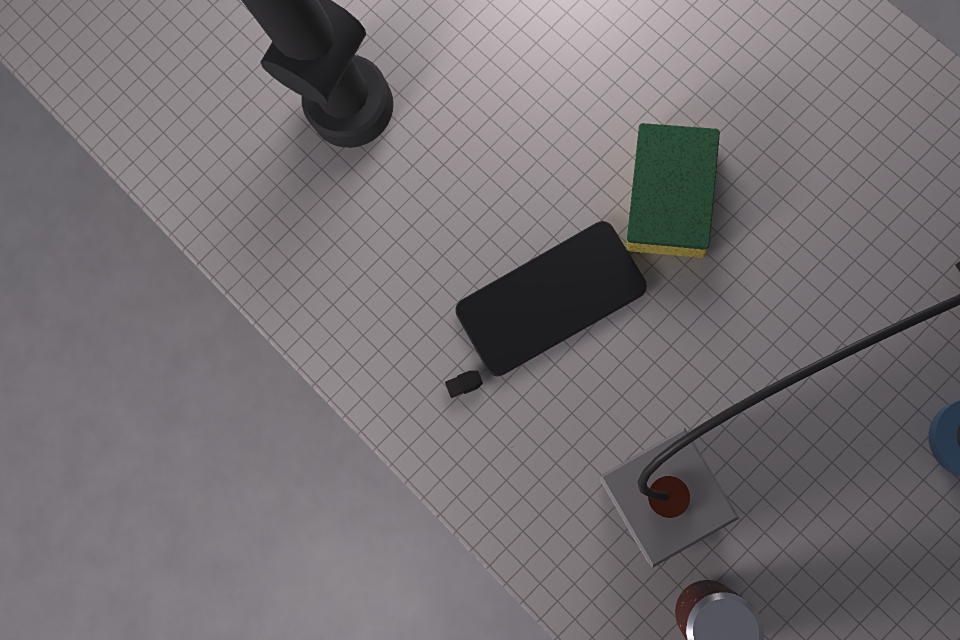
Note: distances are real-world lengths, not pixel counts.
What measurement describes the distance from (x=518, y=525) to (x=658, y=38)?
0.454m

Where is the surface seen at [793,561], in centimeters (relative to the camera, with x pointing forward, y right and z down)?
(83.7, 25.6, 19.7)

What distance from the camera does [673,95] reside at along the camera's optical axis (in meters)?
0.921

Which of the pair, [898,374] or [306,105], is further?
[306,105]

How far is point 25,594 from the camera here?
1802 millimetres

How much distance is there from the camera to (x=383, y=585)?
1.728 meters

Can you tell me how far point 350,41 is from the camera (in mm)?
820

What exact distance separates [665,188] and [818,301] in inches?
6.39

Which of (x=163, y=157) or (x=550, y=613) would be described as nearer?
(x=550, y=613)

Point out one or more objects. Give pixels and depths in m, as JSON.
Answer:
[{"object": "plug", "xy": [464, 383], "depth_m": 0.887}, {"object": "phone", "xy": [550, 298], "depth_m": 0.893}]

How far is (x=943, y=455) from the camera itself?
82.0cm

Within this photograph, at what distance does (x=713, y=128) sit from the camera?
87.5 cm

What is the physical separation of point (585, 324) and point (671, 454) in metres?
0.271

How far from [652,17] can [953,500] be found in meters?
0.491

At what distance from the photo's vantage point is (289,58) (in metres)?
0.800

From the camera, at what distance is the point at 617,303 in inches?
34.85

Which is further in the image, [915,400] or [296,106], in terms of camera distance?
[296,106]

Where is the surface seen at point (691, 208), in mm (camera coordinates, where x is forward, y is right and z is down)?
(864, 178, -94)
